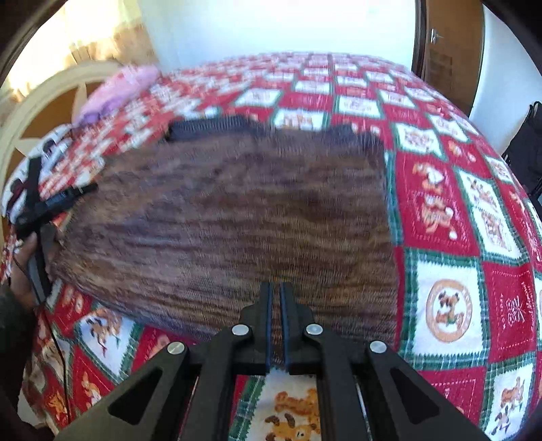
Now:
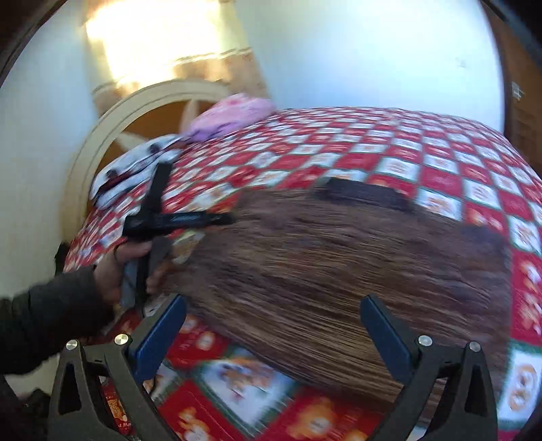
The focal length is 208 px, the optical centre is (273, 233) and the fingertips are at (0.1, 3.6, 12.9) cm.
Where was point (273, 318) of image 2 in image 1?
[112, 264]
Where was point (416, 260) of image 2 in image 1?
[247, 172]
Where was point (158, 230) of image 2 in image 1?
[39, 219]
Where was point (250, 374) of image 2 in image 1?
[107, 324]
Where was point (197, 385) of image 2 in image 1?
[81, 348]
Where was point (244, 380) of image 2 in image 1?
[105, 331]
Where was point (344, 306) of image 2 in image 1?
[164, 235]
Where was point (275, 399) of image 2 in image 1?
[125, 344]
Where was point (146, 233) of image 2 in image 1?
[32, 226]
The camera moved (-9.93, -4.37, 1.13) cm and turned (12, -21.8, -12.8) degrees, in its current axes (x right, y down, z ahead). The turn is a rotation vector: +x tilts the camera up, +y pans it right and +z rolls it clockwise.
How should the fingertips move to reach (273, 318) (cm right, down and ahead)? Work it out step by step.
Match in image 1: (112, 264)
Lens distortion: too large to triangulate
Depth ≈ 19.5 cm
Right of the camera ≈ 0.0 cm
Down from the camera ≈ 8.4 cm
Offset = (right, down, depth) - fingertips = (0.0, 8.4, 19.5) - (0.1, 3.6, 12.9) = (-0.1, 4.8, 6.6) cm
Between the fingers? no
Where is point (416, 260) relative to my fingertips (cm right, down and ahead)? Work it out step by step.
Match in image 1: (247, 172)
Lens distortion: too large to triangulate
Depth ≈ 19.1 cm
Right of the camera ≈ 16.1 cm
Down from the camera ≈ 3.0 cm
Offset = (right, down, depth) - fingertips = (16.1, 3.0, 19.1) - (0.1, 3.6, 12.9) = (16.0, -0.6, 6.2) cm
Between the fingers? no
